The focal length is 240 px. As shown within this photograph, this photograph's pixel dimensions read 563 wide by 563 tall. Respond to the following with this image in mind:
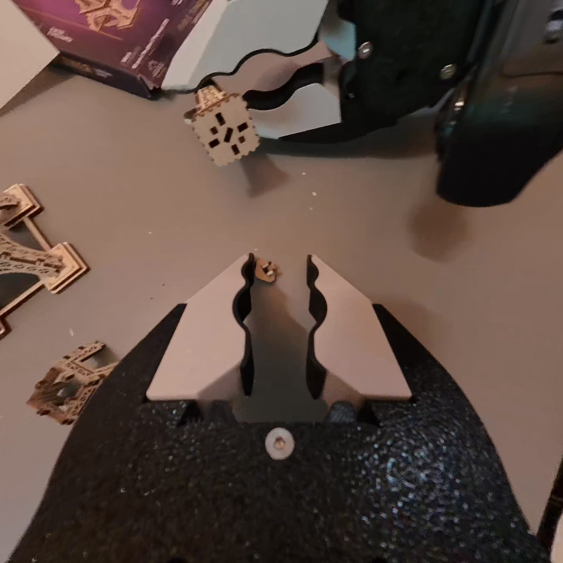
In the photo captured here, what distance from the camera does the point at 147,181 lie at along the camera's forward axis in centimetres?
17.0

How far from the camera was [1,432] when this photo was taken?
0.137 m

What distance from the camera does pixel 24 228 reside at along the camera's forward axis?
0.535ft

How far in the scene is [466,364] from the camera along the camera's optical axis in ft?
0.467

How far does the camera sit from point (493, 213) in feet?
0.528

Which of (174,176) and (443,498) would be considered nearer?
(443,498)

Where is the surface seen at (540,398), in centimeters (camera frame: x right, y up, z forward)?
(15.1, -6.8, 13.8)

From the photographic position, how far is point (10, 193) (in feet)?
0.531

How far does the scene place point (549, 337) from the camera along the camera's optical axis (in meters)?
0.144

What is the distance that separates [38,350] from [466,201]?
0.235 meters

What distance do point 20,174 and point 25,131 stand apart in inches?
1.45

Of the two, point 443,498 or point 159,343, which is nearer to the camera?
point 443,498

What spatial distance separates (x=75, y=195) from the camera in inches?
6.61

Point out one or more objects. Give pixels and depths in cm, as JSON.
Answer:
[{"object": "peg", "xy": [267, 272], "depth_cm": 15.4}, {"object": "purple model box", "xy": [112, 42], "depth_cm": 17.1}, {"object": "lattice tower mid-section", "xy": [67, 384], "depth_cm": 12.7}]

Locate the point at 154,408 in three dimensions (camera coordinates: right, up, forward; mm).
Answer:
(-33, -32, 60)

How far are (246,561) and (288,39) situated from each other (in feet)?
0.565

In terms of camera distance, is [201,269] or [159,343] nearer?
[159,343]

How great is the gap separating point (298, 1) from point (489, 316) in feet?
0.628
